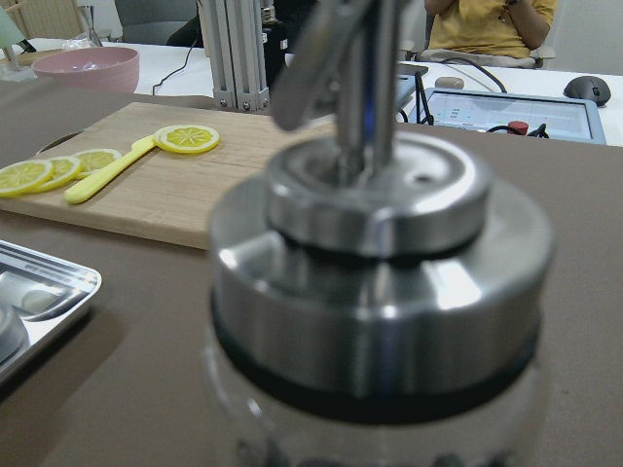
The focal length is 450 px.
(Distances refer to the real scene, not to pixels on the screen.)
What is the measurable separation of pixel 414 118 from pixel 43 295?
24.27 inches

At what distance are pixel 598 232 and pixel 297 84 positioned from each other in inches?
11.36

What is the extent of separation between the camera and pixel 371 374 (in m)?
0.19

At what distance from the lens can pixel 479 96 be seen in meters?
0.83

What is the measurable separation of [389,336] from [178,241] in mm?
215

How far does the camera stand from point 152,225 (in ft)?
1.14

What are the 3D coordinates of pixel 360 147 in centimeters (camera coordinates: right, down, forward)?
(2.2, -3.9, 20.9)

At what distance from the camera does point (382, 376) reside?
0.19 m

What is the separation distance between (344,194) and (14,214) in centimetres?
33.2

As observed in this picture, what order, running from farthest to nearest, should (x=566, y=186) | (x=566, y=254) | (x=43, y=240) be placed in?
(x=566, y=186)
(x=43, y=240)
(x=566, y=254)

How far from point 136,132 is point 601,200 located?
18.23 inches

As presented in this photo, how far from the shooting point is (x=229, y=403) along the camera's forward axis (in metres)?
0.23

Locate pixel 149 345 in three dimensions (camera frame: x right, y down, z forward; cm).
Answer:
(-9.7, 6.8, 26.8)

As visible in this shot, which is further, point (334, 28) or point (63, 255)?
point (63, 255)

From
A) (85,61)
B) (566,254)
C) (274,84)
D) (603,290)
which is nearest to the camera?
(603,290)

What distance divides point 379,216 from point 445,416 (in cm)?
10.0

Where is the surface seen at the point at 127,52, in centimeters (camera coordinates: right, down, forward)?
(-38.9, -37.8, 94.2)

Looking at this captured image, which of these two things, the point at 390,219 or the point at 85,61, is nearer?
the point at 390,219

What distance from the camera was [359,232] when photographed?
20.0 centimetres

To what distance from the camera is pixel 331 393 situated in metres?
0.19

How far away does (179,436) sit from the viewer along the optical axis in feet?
0.72

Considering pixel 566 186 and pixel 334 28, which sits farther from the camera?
pixel 566 186

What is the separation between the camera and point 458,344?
0.21m
